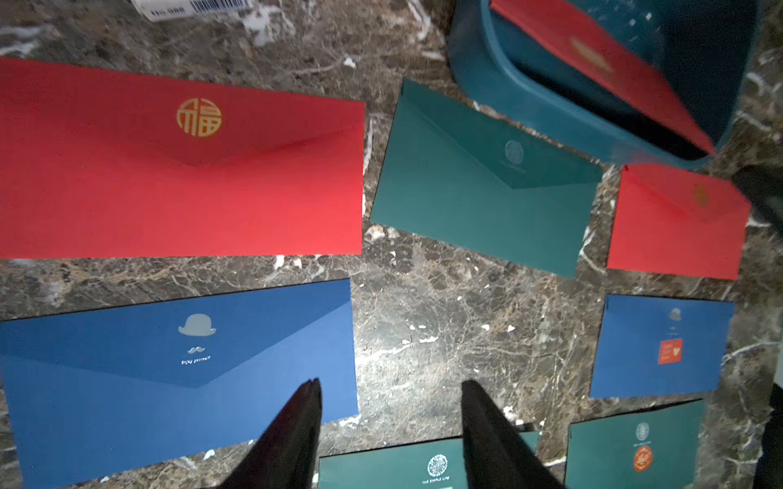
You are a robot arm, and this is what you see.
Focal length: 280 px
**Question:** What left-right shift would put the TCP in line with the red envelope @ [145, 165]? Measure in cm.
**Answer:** left 15.7 cm

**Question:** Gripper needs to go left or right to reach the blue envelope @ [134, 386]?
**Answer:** left

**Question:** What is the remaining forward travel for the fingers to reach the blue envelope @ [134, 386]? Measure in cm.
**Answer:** 6.4 cm

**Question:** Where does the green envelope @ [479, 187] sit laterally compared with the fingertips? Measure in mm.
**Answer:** right 85 mm

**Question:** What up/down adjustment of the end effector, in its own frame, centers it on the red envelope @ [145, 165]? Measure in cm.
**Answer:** up 4.6 cm

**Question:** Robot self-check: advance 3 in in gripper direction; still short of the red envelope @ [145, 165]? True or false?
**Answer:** true

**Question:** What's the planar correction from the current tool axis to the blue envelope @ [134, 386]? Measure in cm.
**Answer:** left 17.3 cm, down 8.4 cm

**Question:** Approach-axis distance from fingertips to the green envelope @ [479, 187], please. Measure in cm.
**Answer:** 17.5 cm

